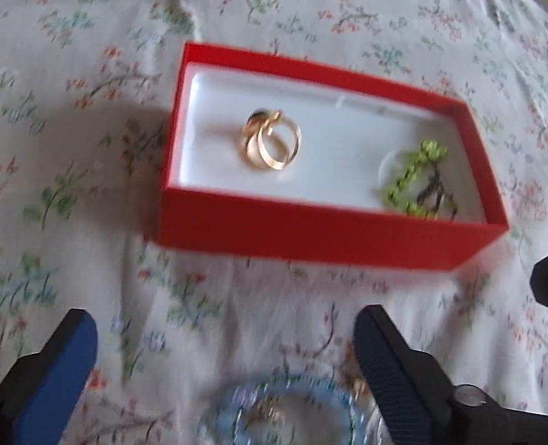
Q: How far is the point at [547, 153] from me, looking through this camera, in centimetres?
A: Looks like 32.6 cm.
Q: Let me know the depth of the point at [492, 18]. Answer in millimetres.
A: Roughly 386 mm.
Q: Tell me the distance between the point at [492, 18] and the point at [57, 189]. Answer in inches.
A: approx 18.5 in
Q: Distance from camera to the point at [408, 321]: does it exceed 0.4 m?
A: No
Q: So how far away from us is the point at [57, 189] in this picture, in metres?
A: Approximately 0.195 m.
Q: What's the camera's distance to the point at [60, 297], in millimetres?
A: Approximately 172 mm.
